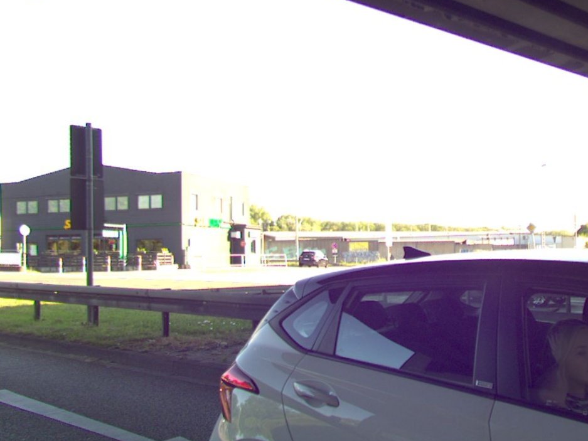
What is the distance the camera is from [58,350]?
951 centimetres

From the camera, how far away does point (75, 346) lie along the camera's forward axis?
9281 mm

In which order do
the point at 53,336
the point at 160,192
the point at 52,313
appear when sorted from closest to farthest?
the point at 53,336 → the point at 52,313 → the point at 160,192

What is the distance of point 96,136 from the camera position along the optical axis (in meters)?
12.1

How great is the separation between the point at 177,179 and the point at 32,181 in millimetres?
13926

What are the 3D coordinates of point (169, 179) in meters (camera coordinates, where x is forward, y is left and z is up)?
(50.00, 9.36, 3.04)

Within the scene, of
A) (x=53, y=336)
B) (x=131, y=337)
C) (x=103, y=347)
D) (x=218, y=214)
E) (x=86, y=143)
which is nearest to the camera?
(x=103, y=347)

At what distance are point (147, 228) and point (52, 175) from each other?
1031 centimetres

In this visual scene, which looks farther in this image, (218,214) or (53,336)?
(218,214)

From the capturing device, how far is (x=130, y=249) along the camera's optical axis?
51407 millimetres

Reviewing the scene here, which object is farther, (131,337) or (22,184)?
(22,184)

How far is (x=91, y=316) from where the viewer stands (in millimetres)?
11758

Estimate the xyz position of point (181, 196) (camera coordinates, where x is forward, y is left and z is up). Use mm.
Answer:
(49748, 8402, 1798)

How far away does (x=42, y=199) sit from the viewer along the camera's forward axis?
55.1m

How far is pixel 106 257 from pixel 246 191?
15074 millimetres

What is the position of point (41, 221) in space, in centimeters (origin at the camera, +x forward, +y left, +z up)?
(5531, 2050, -16)

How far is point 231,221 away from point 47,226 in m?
14.8

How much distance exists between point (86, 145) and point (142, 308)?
12.8ft

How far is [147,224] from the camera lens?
50.8m

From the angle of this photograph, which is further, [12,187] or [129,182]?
[12,187]

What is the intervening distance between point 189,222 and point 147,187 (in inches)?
165

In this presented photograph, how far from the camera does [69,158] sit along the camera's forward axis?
11.8m

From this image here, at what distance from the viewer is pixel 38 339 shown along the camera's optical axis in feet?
33.2
